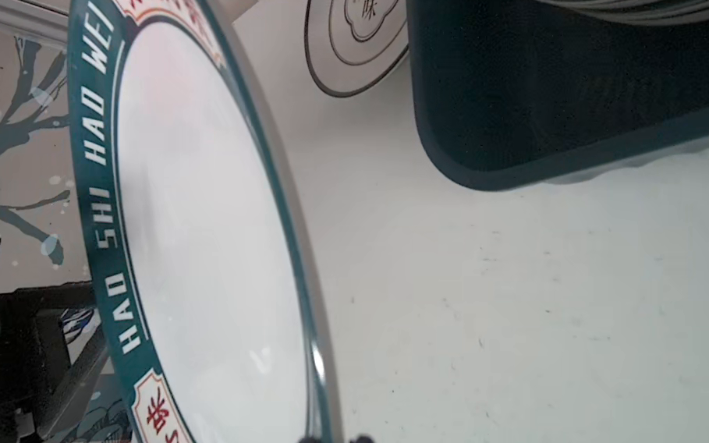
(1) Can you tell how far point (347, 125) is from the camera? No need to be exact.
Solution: approx. 43 cm
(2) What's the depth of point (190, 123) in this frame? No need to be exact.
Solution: approx. 15 cm
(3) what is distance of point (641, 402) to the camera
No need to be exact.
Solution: approx. 24 cm
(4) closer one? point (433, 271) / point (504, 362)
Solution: point (504, 362)
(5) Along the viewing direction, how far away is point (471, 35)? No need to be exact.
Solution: approx. 28 cm
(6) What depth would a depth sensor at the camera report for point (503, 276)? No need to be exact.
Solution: approx. 30 cm
